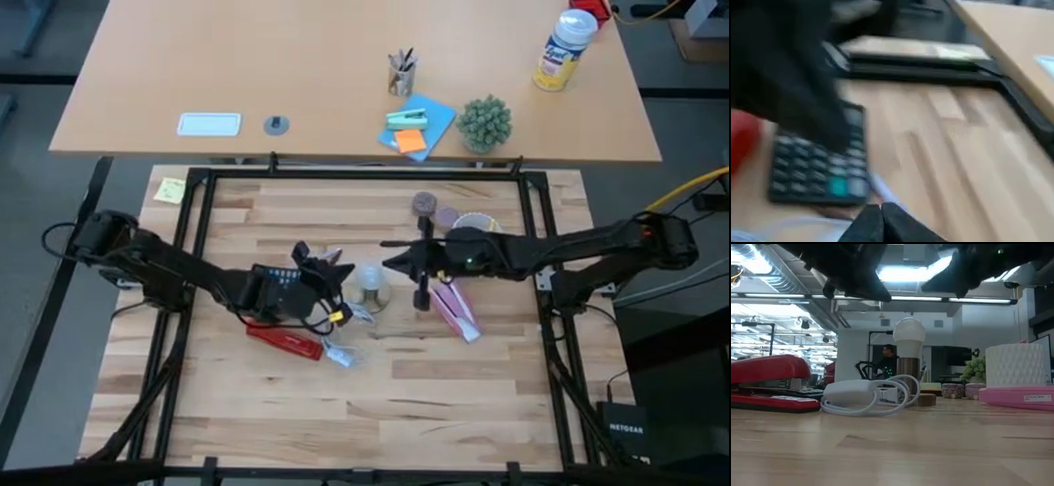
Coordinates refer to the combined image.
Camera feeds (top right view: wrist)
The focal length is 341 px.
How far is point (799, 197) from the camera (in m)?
0.364
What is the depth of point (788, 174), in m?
0.379
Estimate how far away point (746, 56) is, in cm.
15.3
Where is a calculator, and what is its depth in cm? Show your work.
Pixel: (819, 160)
Opposite edges: (772, 155), (867, 155)
Span in the image = 867 − 772 = 95 px
Physical span ≈ 11.1 cm
Distance from the camera = focal length × physical span / span in the image = 341 × 11.1 / 95 = 39.8 cm
